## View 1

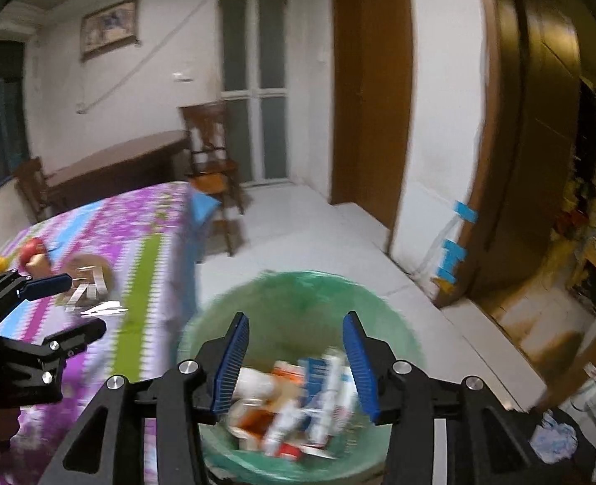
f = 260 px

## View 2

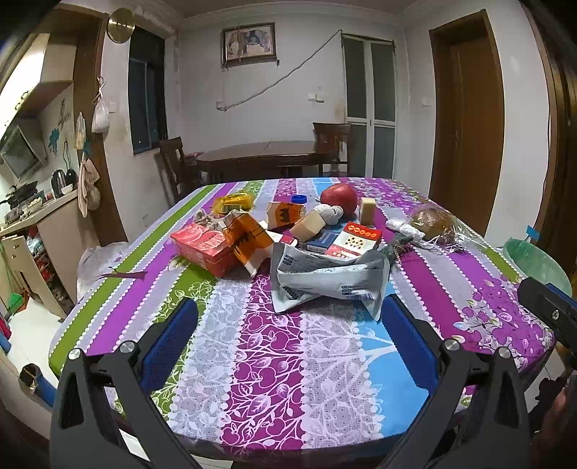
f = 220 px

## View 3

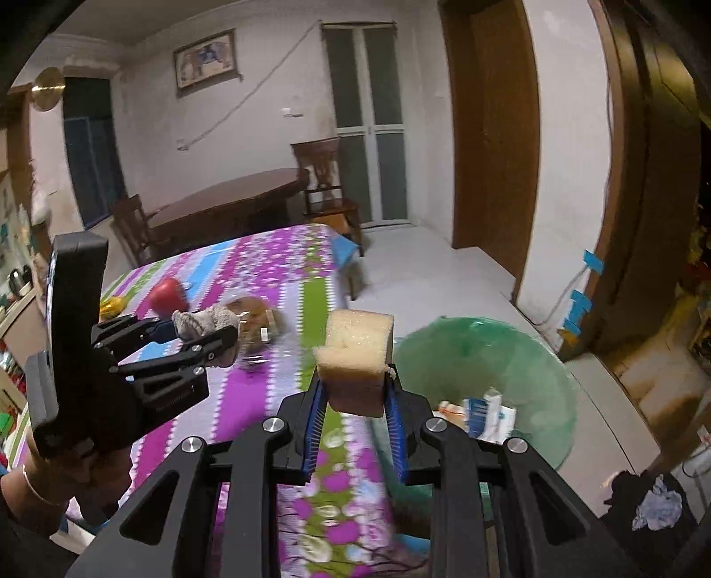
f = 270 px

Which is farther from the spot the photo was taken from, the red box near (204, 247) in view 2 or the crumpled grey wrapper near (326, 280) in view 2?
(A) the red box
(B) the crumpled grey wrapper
A
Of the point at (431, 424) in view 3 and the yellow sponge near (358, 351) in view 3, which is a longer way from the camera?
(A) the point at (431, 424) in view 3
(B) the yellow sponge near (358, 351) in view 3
B
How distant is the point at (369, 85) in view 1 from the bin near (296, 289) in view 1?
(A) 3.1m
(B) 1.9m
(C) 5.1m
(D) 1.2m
B
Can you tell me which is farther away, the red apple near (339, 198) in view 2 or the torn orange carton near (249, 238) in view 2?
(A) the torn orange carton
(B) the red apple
B
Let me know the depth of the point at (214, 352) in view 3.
0.2m.
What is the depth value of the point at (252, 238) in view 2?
0.3m.
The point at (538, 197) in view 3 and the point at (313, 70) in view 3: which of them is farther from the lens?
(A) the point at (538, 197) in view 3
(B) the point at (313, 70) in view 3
B
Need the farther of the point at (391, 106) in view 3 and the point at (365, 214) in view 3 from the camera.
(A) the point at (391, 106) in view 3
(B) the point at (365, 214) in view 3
B
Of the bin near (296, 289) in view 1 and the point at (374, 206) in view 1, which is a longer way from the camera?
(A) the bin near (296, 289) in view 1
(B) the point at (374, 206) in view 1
B
